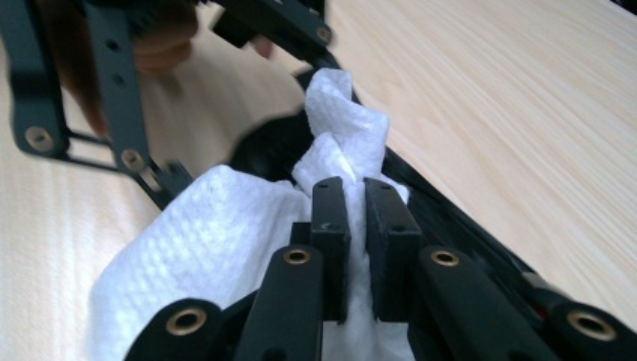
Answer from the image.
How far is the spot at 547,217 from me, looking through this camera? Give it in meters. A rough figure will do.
0.18 meters

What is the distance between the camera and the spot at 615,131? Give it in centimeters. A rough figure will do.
23 centimeters

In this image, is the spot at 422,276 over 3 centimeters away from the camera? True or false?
true

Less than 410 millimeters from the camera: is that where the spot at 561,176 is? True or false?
true

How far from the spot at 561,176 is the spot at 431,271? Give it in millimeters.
185 millimeters

